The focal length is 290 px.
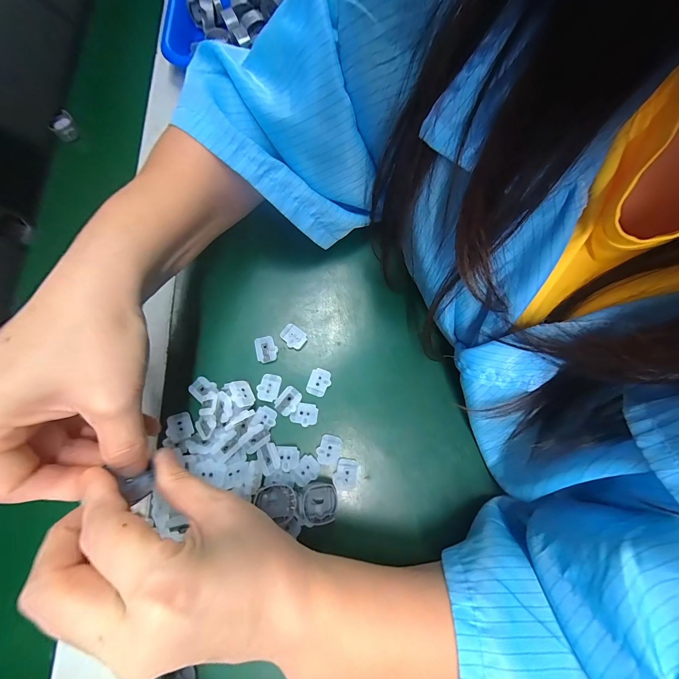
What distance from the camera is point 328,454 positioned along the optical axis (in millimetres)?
218

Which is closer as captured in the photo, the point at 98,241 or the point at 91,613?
the point at 91,613

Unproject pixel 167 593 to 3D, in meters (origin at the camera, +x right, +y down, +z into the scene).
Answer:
(-0.065, 0.096, 0.108)

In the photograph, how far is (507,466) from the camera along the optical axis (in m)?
0.196

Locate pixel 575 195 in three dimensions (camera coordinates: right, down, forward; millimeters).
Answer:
(122, -74, 147)

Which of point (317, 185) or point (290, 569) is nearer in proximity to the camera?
point (290, 569)

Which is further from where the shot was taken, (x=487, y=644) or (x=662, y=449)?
(x=487, y=644)

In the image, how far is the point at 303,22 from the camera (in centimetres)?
16.9

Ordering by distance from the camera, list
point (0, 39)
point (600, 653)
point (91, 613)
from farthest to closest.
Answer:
point (0, 39), point (600, 653), point (91, 613)

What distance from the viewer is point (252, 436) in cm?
21.2

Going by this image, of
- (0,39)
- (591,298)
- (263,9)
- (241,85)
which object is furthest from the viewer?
(0,39)

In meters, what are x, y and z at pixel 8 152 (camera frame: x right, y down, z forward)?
(-0.832, -0.469, 0.716)

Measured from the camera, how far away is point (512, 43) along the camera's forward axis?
0.367ft

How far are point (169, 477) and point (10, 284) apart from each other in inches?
47.27

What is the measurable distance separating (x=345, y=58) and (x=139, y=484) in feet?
0.898

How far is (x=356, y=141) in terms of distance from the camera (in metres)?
0.198

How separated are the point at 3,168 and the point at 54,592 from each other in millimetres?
1109

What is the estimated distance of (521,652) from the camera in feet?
0.453

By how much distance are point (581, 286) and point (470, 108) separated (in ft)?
0.417

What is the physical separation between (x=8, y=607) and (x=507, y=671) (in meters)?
0.391

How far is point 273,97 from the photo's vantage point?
0.190 metres

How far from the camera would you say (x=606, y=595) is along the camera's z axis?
12.7 cm

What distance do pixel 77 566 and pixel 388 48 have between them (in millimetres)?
288
